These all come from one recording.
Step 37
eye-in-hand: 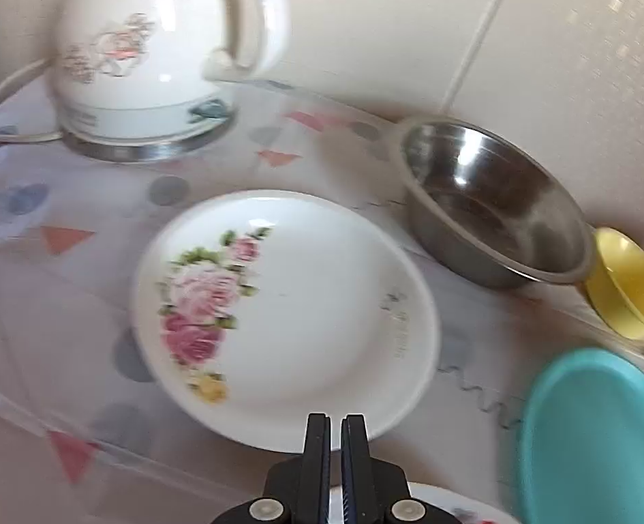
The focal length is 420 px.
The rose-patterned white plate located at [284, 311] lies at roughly 22.6 cm from the camera.
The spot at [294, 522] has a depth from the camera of 7.3 cm.
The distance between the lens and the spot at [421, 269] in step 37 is 27.5 cm.
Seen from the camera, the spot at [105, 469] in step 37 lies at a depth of 14.8 cm.
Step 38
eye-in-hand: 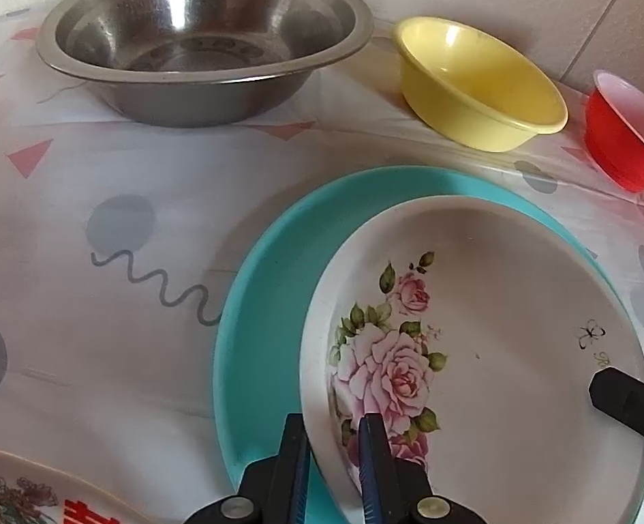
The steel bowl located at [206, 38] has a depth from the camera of 24.2 cm.
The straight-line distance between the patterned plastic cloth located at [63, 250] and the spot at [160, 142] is 7.1 cm.
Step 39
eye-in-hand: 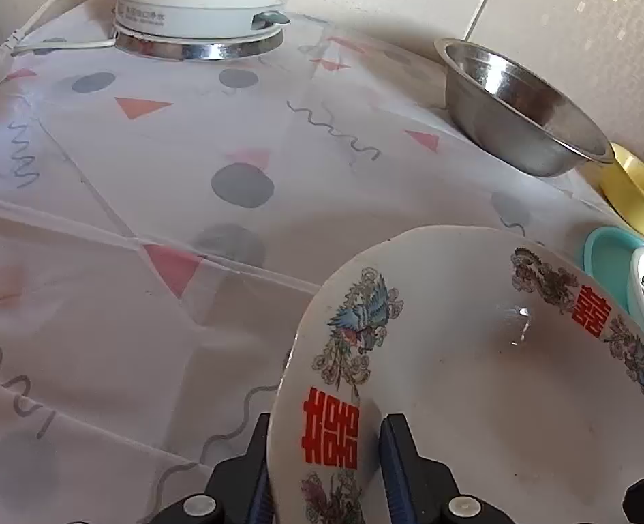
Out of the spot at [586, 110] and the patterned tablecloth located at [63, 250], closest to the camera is the patterned tablecloth located at [63, 250].
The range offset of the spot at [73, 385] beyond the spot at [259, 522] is 4.9 cm.
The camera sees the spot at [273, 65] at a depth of 30.1 cm.
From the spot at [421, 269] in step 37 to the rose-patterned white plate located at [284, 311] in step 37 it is 10.2 cm.
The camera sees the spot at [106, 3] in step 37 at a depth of 19.9 cm.
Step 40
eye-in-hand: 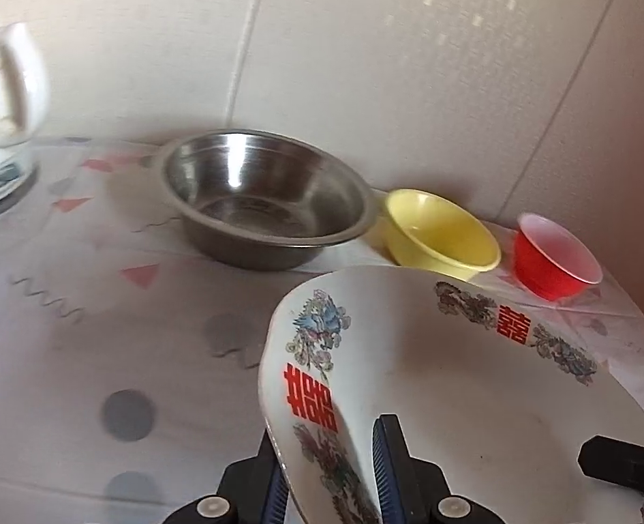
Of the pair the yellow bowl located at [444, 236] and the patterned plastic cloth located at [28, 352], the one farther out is the yellow bowl.
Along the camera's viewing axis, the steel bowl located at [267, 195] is 38.3 cm out.
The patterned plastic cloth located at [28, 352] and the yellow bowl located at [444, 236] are 37.0 cm apart.
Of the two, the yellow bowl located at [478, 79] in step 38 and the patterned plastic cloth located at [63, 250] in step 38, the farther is the yellow bowl.
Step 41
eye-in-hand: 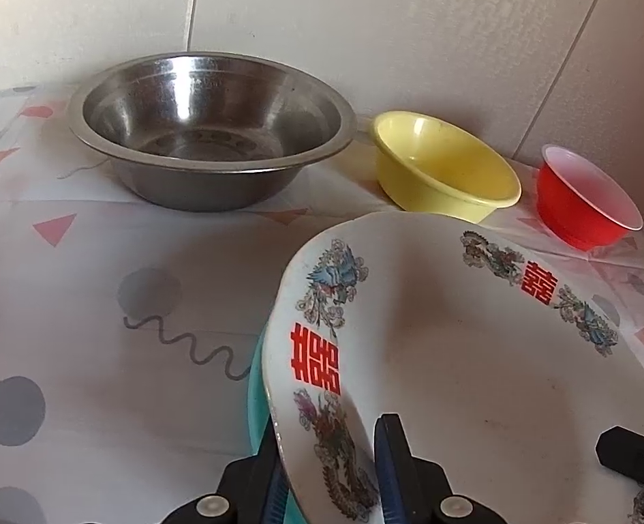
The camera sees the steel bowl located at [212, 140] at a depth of 29.1 cm.
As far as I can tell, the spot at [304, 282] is 14.4 cm from the camera.
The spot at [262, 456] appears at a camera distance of 9.1 cm.
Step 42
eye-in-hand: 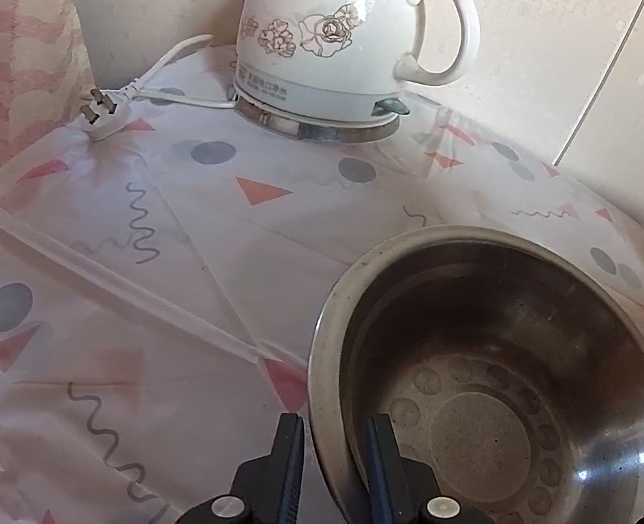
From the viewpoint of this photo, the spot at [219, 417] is 15.6 cm away.
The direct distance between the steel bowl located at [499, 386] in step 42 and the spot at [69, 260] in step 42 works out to 23.1 cm.
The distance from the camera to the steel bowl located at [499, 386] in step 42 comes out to 18.7 cm.
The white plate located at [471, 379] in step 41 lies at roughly 17.6 cm from the camera.
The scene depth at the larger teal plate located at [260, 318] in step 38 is 14.2 cm.
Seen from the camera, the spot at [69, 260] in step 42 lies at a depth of 19.4 cm.
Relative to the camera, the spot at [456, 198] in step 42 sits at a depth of 30.2 cm.
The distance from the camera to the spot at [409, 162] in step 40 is 49.5 cm.
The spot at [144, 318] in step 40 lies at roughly 24.1 cm from the camera.
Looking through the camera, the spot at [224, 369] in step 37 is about 19.5 cm away.
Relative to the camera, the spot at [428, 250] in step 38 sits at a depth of 16.5 cm.
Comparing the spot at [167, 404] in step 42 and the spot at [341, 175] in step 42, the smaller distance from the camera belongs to the spot at [167, 404] in step 42.
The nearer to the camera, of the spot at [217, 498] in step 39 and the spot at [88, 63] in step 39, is the spot at [217, 498] in step 39.
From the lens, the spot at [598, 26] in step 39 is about 34.5 cm away.
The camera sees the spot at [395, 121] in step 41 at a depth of 30.0 cm.
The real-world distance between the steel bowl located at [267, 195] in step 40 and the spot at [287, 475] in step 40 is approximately 32.0 cm.
